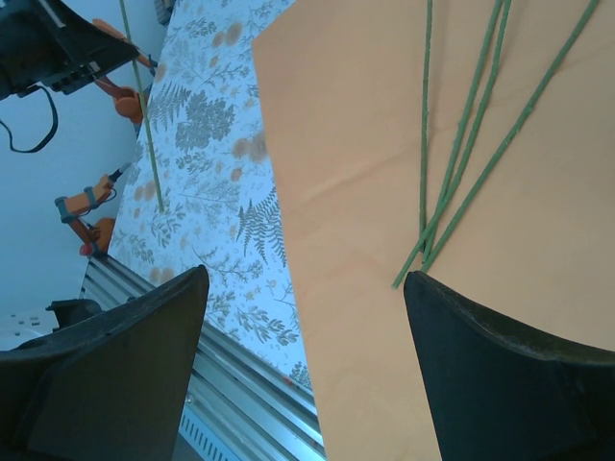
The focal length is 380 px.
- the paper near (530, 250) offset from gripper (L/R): Right 18 centimetres
